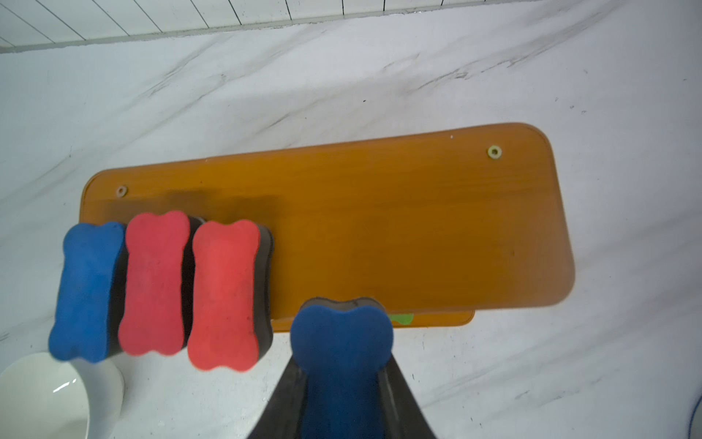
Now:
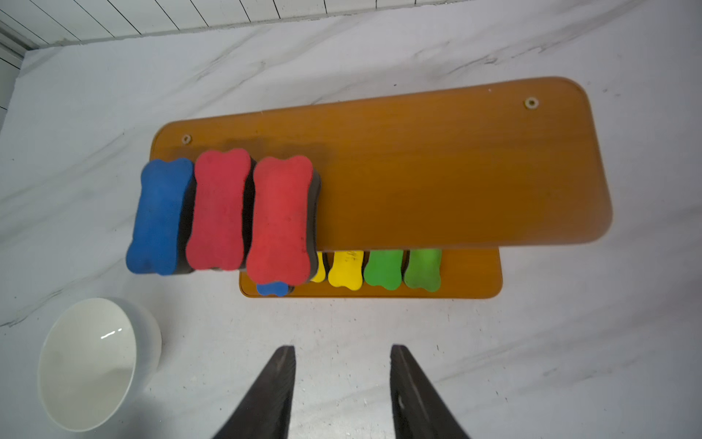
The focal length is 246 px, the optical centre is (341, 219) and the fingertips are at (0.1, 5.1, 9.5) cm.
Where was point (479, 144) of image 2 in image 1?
[441, 197]
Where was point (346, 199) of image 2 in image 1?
[300, 261]
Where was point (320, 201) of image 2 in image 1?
[273, 263]
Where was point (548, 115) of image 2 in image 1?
[511, 165]
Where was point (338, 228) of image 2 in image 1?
[293, 293]
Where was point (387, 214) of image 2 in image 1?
[346, 277]
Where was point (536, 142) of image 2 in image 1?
[499, 195]
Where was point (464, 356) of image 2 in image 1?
[439, 384]
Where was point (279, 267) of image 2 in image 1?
[224, 352]
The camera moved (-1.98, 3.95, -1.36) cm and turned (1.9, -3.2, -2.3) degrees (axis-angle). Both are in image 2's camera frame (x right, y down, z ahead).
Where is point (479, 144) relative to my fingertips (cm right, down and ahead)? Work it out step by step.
Match in image 1: (441, 197)
Lens distortion: small
Corrected for the turn = (441, 197) rotated by (-1.9, 3.2, 2.3) degrees = (458, 209)
Shift in y = 209 − 144 = 65 px
Pixels from centre = 209 − 219 = -10 px
Depth = (focal length × move down − pixels from centre × move ahead) ÷ shift = (246 × 3.95 − (-10) × (-1.36)) ÷ 65 = (971.7 − 13.6) ÷ 65 = 958.1 ÷ 65 = 14.7 cm
Right of the camera ≈ 8.3 cm
Down from the camera ≈ -4.2 cm
From the fingertips = (right, down, depth) − fingertips = (8.3, -4.2, 14.7) − (0.1, 5.1, 9.5) = (8.2, -9.3, 5.2) cm
Would closing now pinch that exact spot? no
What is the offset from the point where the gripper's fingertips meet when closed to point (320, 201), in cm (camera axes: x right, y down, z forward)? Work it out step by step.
Match in image 1: (273, 263)
Lens distortion: small
Corrected for the turn = (273, 263) rotated by (-1.9, 3.2, 2.3) degrees = (285, 268)
Shift in y = 268 − 201 = 67 px
Pixels from centre = 268 − 219 = 49 px
Depth = (focal length × move down − pixels from centre × move ahead) ÷ shift = (246 × 3.95 − 49 × (-1.36)) ÷ 67 = (971.7 − (-66.64)) ÷ 67 = 1038.34 ÷ 67 = 15.5 cm
Right of the camera = (x − centre x) × depth ÷ focal length = (320 − 341) × 15.5 ÷ 246 = -1.3 cm
Down from the camera = (y − centre y) × depth ÷ focal length = (201 − 219) × 15.5 ÷ 246 = -1.1 cm
From the fingertips = (right, down, depth) − fingertips = (-1.3, -1.1, 15.5) − (0.1, 5.1, 9.5) = (-1.4, -6.2, 6.0) cm
Would closing now pinch that exact spot? no
